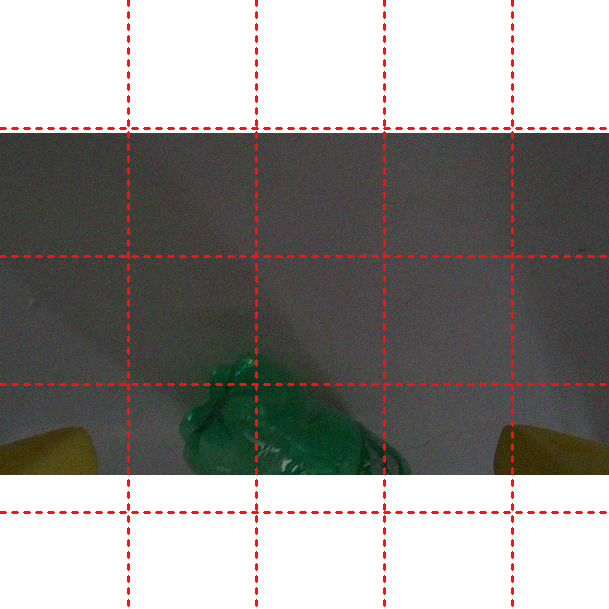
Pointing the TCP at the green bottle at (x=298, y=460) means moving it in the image down.
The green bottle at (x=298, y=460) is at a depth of 190 millimeters.
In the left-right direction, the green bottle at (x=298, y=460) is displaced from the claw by 3 millimeters right.
